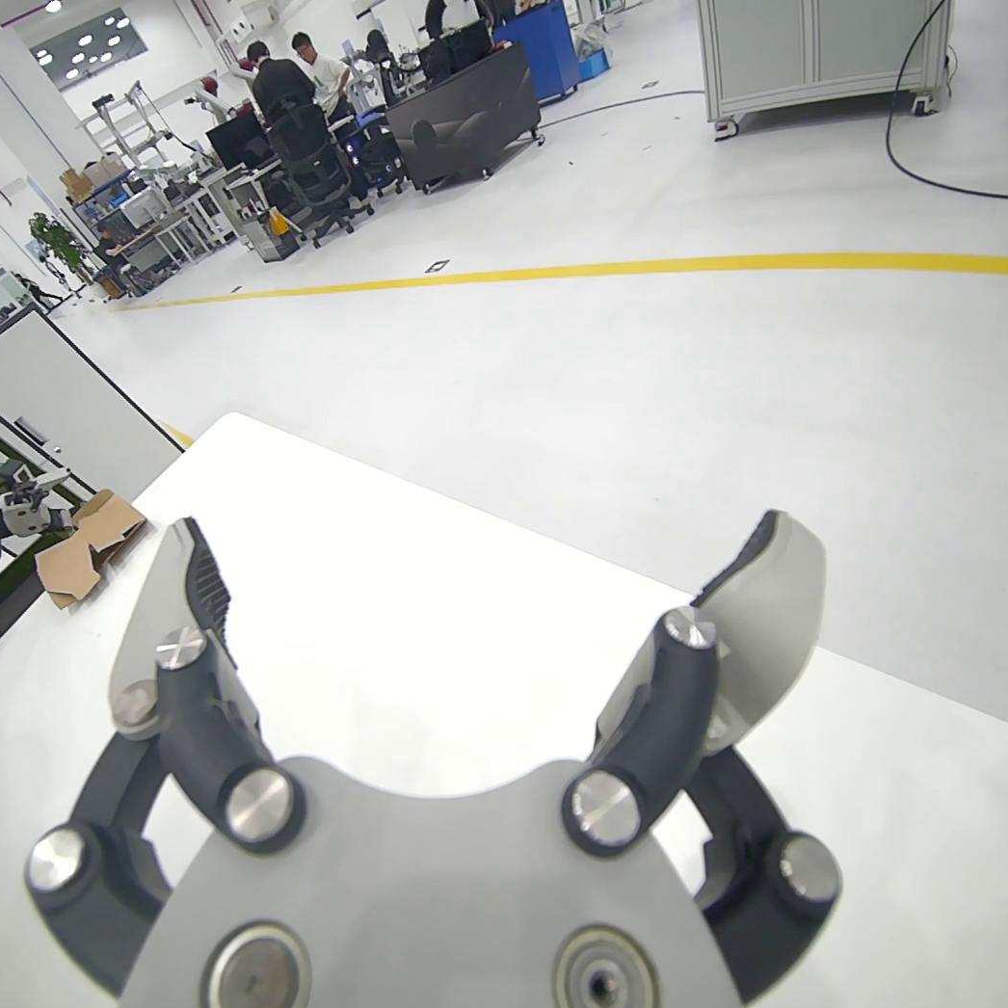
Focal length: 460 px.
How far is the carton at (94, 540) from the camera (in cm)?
56.7
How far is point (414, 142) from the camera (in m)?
2.665
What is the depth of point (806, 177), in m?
1.680
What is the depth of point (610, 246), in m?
1.842
